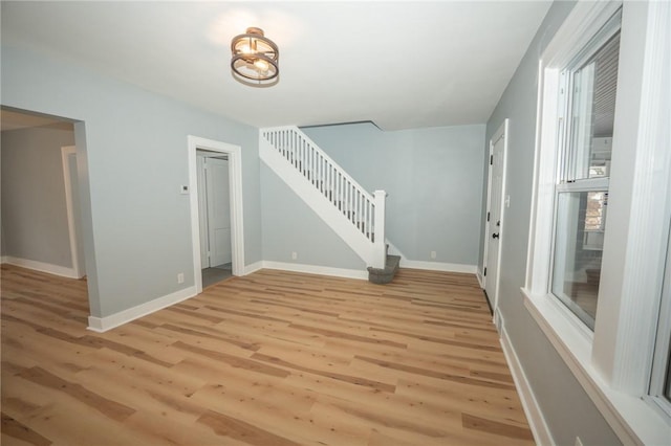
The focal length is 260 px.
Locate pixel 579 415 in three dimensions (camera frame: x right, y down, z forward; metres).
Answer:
(1.03, 0.81, 1.08)

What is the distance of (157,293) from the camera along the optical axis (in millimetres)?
3109

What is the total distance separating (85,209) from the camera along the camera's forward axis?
8.31 feet

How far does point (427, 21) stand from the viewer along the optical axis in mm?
1732

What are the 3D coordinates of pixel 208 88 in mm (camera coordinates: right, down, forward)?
(-1413, -1495, 2848)

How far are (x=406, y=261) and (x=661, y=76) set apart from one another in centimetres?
435

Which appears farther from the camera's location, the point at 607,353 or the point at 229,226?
the point at 229,226

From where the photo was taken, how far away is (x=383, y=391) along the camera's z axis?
1.81 metres

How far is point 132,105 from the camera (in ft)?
9.15

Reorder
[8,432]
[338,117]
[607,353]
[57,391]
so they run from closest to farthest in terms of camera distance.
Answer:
[607,353] → [8,432] → [57,391] → [338,117]

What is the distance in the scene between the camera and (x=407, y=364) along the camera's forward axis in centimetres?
209

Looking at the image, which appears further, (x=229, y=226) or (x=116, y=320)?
(x=229, y=226)

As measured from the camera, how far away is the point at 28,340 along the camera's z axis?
2.42 meters

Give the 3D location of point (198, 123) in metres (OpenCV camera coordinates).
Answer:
(-1.87, -1.37, 3.50)

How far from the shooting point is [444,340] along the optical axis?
2.43 metres

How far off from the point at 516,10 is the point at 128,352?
12.9 feet

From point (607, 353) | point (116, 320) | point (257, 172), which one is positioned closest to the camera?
point (607, 353)

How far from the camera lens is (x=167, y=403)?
1.71 m

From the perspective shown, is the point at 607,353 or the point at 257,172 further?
the point at 257,172

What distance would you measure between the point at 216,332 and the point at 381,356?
165 cm

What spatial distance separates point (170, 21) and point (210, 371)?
101 inches

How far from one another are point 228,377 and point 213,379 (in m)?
0.10

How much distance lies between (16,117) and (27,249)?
101 inches
